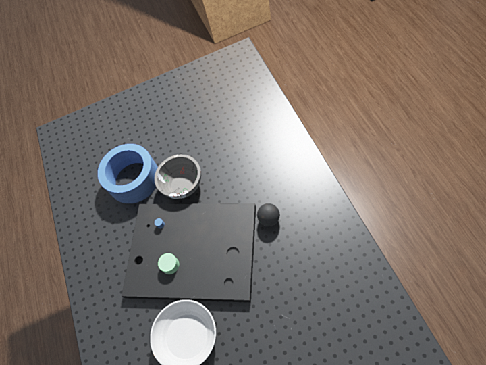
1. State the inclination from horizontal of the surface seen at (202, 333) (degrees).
roughly 0 deg
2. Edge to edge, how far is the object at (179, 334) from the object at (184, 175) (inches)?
roughly 7.2 inches
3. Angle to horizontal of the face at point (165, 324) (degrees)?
roughly 42 deg
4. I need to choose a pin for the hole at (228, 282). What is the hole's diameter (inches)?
roughly 0.6 inches
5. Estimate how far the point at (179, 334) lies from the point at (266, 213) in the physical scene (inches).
roughly 9.3 inches
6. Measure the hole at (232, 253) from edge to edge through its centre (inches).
roughly 0.9 inches
